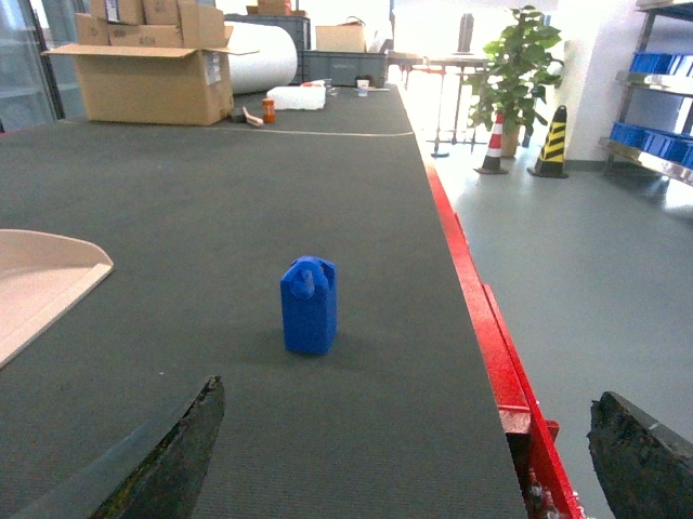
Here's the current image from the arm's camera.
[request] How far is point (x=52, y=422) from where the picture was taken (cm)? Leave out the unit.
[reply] 34.8
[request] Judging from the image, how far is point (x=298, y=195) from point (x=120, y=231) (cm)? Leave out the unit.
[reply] 33.5
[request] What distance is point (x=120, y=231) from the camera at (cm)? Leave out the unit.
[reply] 69.5
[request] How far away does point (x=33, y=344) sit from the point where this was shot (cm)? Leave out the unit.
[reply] 43.2
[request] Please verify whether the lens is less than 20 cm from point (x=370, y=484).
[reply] nope
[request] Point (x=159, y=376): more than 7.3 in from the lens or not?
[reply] yep
